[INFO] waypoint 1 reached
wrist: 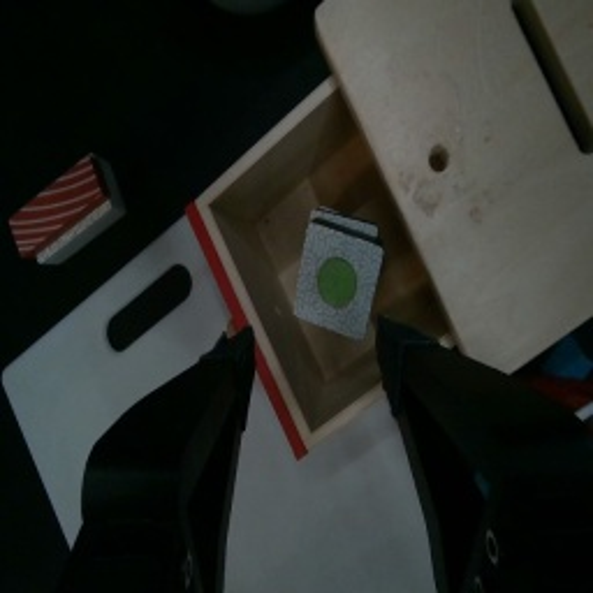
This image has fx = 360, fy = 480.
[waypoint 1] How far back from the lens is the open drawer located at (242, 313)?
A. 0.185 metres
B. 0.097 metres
A

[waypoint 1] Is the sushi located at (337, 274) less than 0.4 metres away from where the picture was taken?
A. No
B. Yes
B

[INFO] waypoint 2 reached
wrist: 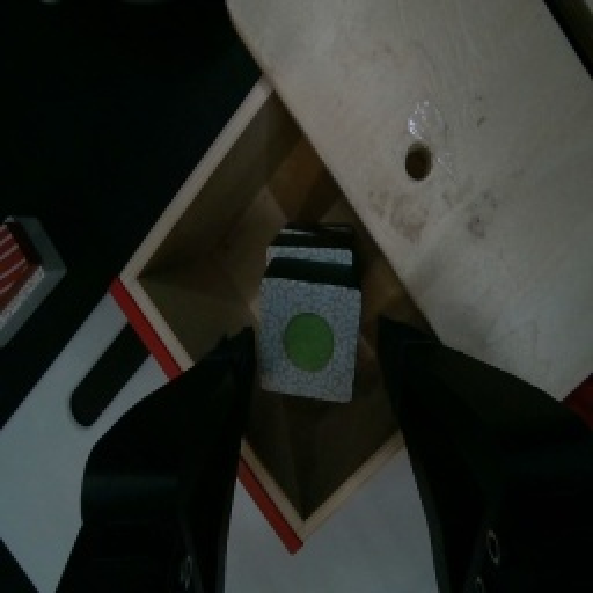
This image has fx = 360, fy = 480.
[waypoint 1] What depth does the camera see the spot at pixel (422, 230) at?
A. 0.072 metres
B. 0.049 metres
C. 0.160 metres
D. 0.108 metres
C

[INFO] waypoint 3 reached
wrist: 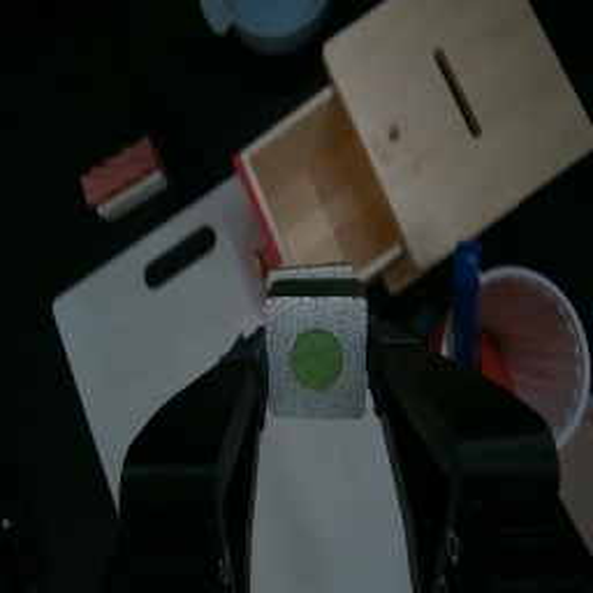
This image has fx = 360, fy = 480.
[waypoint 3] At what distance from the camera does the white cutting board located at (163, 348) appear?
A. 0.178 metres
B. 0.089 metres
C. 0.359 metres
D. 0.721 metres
C

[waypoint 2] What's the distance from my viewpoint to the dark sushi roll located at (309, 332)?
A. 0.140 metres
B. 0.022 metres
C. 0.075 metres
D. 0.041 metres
A

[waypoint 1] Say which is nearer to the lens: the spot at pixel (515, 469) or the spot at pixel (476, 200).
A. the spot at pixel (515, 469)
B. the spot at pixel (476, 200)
A

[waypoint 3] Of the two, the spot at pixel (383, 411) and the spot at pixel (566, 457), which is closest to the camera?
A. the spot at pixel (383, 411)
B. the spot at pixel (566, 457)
A

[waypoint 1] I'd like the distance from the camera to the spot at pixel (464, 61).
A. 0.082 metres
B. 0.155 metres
B

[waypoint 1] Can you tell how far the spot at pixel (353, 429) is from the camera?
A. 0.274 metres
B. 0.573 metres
A

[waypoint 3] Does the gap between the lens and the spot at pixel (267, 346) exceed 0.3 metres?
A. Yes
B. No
B

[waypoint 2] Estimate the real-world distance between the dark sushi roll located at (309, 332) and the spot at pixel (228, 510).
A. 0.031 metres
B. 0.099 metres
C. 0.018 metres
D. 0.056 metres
D

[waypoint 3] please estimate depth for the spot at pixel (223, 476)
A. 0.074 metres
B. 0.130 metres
A

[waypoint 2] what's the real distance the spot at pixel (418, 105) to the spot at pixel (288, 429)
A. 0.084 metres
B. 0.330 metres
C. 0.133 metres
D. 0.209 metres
C

